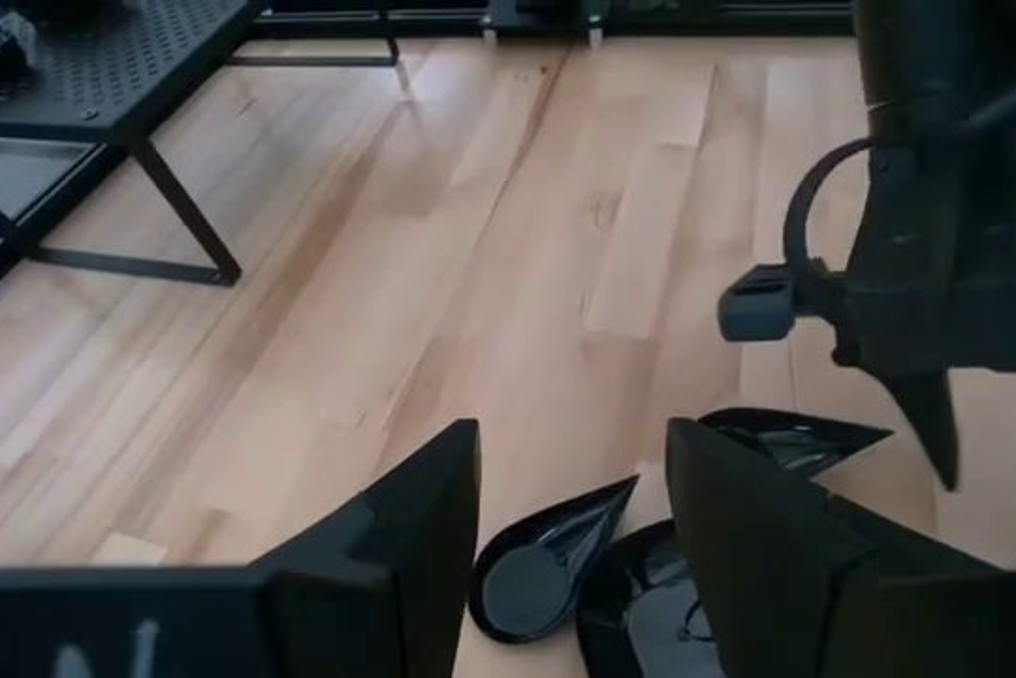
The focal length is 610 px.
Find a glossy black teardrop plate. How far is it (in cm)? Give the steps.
Location: (537, 558)
Edge pixels: (506, 527), (588, 570)
Size in pixels = sqrt((588 - 506)^2 + (570 - 527)^2) = 93 px
Physical size: about 4.3 cm
Distance = focal length * physical size / size in pixels = 610 * 4.3 / 93 = 28.2 cm
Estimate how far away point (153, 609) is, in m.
0.03
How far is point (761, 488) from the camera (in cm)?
7.6
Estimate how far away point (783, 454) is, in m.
0.29
